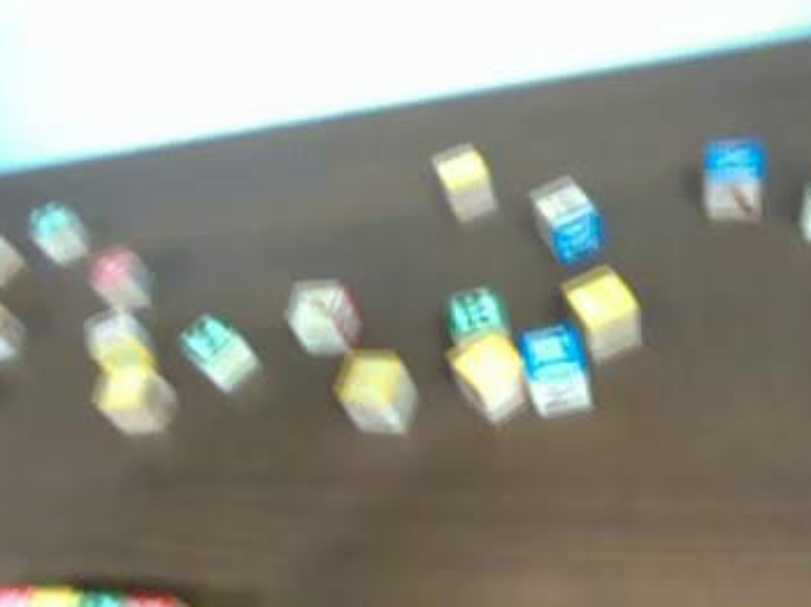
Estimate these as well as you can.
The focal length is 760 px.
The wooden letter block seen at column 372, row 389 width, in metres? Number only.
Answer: 0.047
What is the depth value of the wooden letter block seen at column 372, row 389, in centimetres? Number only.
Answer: 42.7
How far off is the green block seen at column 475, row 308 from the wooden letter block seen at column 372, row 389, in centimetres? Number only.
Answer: 7.9
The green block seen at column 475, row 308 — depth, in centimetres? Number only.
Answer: 44.9
